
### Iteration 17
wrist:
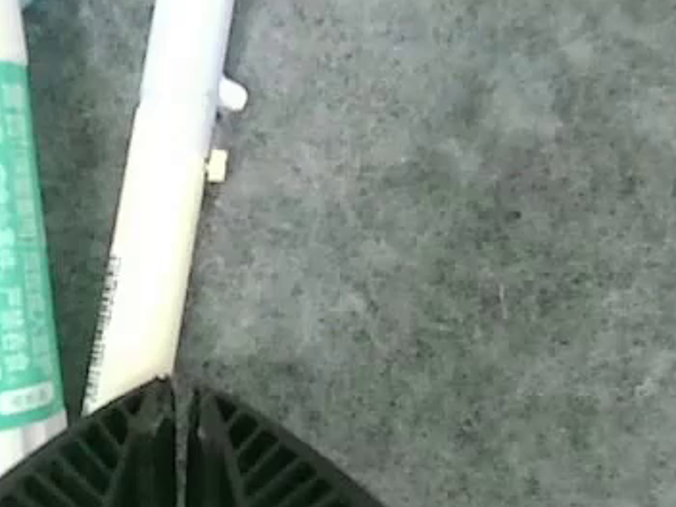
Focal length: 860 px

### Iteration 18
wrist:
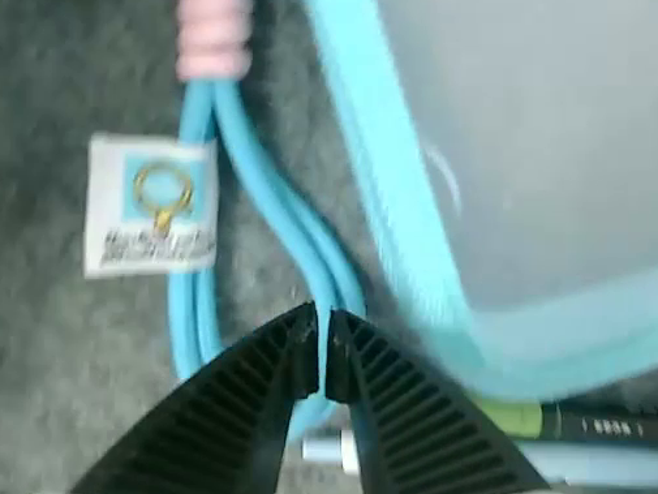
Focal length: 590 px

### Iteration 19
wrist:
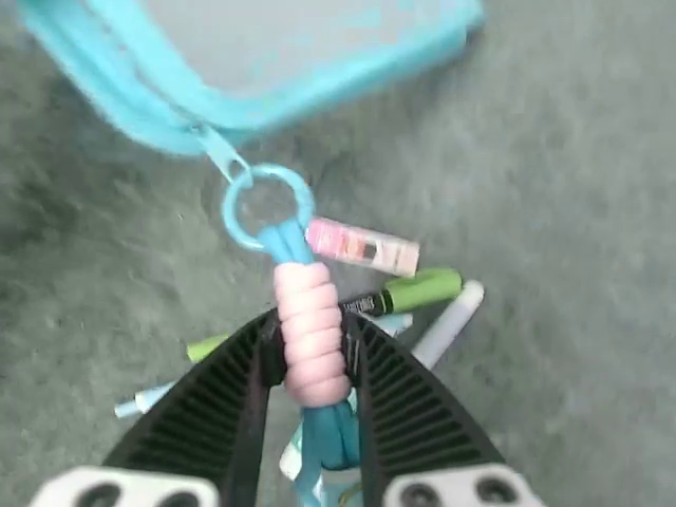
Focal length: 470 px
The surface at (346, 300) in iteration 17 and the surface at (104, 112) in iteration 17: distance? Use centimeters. Approximately 4.8 cm

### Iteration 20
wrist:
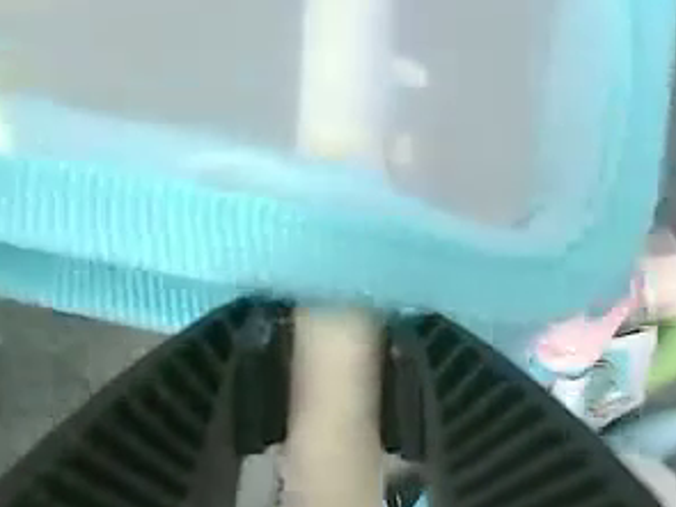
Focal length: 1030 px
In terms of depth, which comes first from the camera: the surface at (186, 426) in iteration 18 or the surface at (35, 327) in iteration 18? The surface at (186, 426) in iteration 18
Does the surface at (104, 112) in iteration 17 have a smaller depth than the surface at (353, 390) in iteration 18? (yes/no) No
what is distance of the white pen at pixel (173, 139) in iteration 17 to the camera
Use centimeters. Approximately 12.8 cm
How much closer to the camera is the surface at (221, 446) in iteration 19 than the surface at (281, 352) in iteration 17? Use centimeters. 4.9 cm
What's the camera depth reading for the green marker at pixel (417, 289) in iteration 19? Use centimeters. Approximately 24.3 cm
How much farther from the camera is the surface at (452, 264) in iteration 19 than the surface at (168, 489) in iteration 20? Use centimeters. 15.8 cm
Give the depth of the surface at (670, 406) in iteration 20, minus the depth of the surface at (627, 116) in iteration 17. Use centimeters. 9.6 cm
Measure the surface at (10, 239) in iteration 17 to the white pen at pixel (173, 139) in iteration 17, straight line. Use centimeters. Approximately 3.0 cm
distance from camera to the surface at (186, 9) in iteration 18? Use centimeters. Approximately 12.4 cm
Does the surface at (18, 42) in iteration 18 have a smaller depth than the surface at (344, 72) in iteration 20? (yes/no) Yes
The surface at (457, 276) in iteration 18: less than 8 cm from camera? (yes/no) No
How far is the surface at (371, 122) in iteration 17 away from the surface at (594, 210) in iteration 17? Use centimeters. Approximately 4.0 cm
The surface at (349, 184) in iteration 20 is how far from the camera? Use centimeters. Approximately 14.3 cm
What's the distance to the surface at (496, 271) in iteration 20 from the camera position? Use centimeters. Approximately 14.0 cm
